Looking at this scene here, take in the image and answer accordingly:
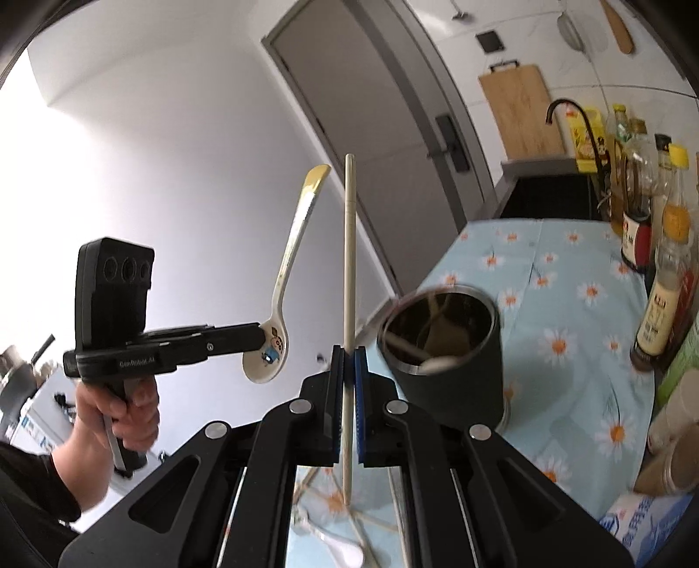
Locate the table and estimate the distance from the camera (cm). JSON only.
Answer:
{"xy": [567, 280], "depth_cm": 34.5}

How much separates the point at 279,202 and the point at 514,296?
1.33 m

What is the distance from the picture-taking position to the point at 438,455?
56 millimetres

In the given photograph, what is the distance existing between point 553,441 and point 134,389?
40.2 cm

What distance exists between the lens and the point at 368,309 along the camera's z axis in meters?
1.95

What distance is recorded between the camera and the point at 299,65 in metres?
1.12

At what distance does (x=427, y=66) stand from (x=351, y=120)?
0.56 metres

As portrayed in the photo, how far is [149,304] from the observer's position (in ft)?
3.41

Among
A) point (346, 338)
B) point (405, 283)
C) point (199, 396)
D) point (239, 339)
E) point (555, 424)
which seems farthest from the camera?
point (405, 283)

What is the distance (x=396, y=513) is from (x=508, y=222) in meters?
0.67

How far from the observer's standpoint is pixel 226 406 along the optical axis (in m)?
1.31

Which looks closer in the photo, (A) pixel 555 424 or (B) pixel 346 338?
(B) pixel 346 338

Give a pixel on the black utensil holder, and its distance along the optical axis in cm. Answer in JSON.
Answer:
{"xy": [441, 350], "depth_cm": 25.7}

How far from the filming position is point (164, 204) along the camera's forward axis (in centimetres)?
102.4

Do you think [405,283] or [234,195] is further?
[405,283]

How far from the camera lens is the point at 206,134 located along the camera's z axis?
3.574ft

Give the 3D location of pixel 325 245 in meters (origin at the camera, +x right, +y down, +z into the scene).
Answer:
(-0.130, -0.280, 1.652)

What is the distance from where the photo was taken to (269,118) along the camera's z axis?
129.3cm

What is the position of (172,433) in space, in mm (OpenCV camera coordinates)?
(-942, 779, 1078)
